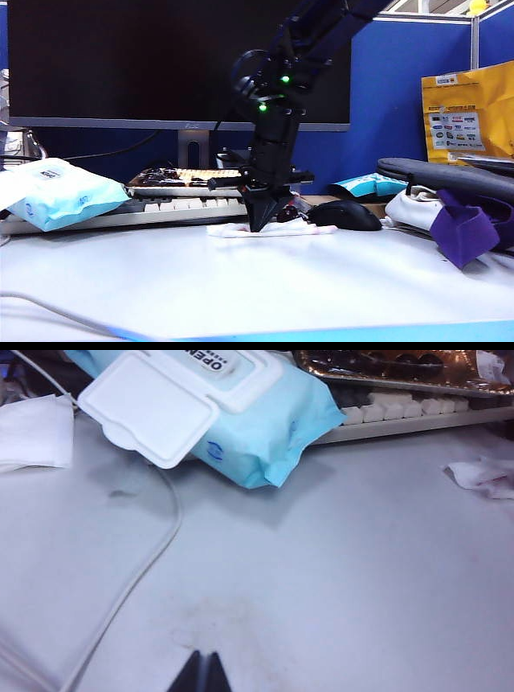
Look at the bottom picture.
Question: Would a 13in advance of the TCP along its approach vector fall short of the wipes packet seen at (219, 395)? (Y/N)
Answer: N.

